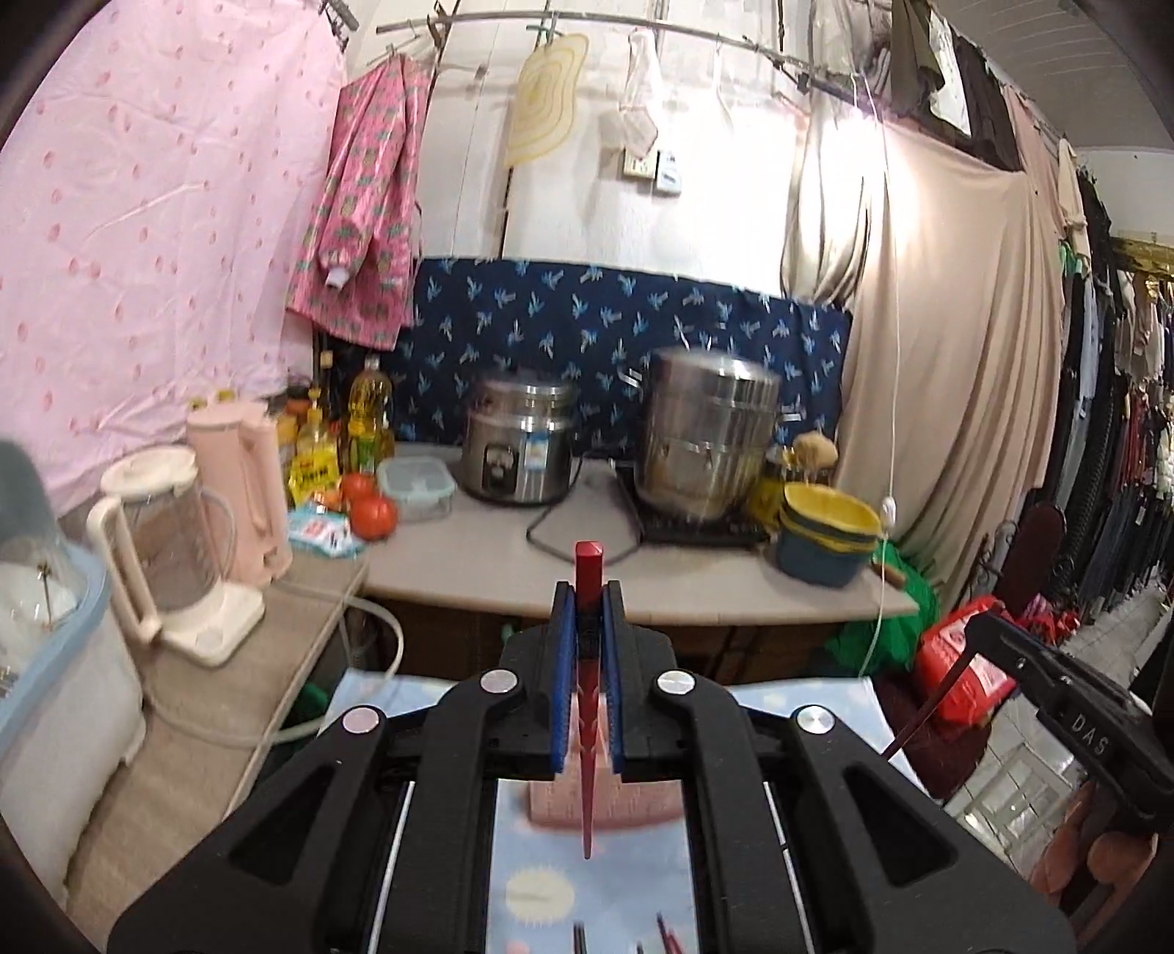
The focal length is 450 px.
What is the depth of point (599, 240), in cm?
109.7
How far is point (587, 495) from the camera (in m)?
1.046
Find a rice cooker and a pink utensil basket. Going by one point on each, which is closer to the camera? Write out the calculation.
Rice cooker: pixel (517, 458), depth ≈ 87.9 cm
Pink utensil basket: pixel (639, 806), depth ≈ 33.7 cm
Compare the depths: 33.7 < 87.9
Closer: pink utensil basket
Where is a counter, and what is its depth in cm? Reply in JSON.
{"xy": [704, 587], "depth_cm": 75.5}
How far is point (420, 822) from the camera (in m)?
0.041
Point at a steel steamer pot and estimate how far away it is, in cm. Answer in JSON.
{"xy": [704, 434], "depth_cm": 80.0}
